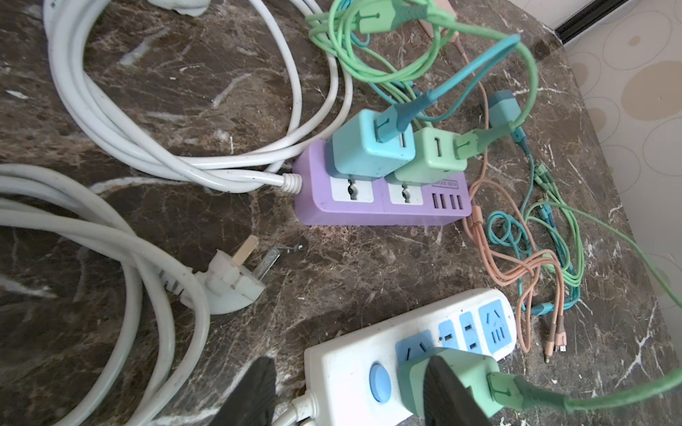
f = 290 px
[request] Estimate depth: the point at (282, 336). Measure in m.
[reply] 0.185
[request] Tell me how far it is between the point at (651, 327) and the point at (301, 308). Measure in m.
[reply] 0.615
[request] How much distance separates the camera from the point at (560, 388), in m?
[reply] 0.310
